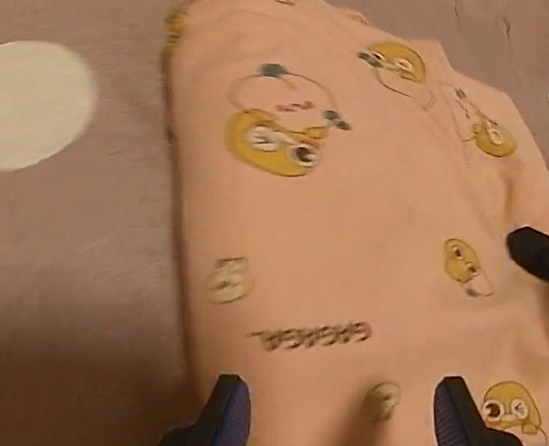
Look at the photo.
What is the depth value of the spot at (129, 49)? A rough figure will do. Spell it out.
Answer: twenty-one centimetres
Would you say the spot at (496, 161) sits under 10 centimetres away from the camera?
Answer: no
How much distance separates the camera from the folded peach cartoon-print cotton garment @ (348, 239)? A rough figure will do. Spell it out.
Answer: sixteen centimetres
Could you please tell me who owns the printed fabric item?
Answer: Sorry, the photo can't show that.
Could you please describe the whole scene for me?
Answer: A folded peach fabric item with yellow cartoon faces and some dark lettering lies on a brownish-mauve surface. A pale spot is visible on the surface at the left. Dark gripper tips show along the bottom edge, and another dark object pokes in at the right.
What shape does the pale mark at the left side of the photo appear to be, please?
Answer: It appears to be round, though it is cut off by the photo's edge.
